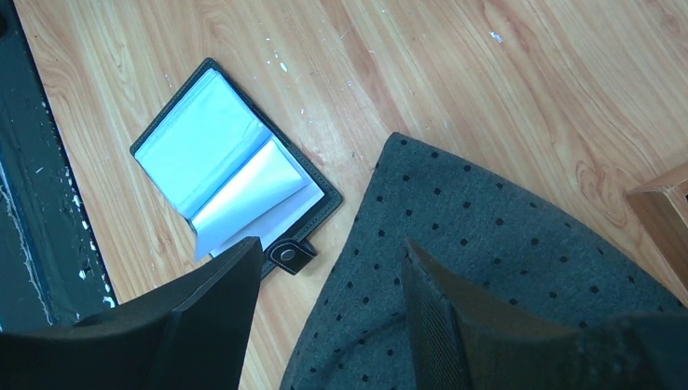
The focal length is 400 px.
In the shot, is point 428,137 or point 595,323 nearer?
point 595,323

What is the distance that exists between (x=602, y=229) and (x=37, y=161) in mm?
454

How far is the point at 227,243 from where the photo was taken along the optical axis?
0.287 meters

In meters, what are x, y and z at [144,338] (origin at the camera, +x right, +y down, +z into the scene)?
(-0.032, 0.023, 0.065)

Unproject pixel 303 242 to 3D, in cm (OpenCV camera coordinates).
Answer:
(-2.9, 3.3, 28.6)

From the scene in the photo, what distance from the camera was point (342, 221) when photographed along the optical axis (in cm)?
28.7

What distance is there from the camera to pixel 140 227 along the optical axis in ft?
1.078

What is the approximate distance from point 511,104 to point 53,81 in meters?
0.388

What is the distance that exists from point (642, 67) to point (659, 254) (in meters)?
0.114

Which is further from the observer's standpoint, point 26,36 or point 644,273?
point 26,36

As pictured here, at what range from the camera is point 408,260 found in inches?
5.06

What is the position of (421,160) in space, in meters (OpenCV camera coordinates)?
(0.048, -0.022, 0.250)

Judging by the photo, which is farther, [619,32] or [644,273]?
[619,32]

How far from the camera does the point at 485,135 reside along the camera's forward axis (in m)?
0.266

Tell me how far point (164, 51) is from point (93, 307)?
22.3 centimetres

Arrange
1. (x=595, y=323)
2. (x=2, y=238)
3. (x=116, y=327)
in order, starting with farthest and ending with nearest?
(x=2, y=238) > (x=595, y=323) > (x=116, y=327)

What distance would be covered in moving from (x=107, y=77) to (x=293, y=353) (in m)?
0.279

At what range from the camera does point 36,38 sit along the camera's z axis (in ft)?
1.203

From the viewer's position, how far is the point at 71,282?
1.124ft

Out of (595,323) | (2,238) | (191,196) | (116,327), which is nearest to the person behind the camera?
(116,327)

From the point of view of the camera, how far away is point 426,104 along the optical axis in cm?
27.7

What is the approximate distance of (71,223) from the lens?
34.7 cm

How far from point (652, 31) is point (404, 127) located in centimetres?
16.1
